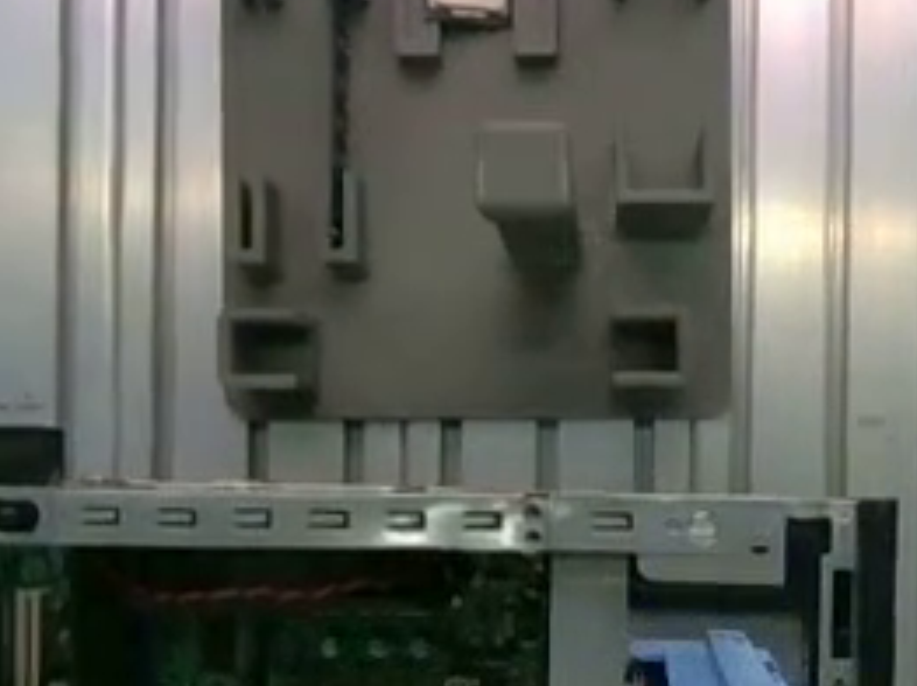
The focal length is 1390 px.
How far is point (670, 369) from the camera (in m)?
0.542
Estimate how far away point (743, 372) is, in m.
0.578
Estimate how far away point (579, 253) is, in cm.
56.0
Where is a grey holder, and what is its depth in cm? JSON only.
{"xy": [477, 75], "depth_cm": 56.5}
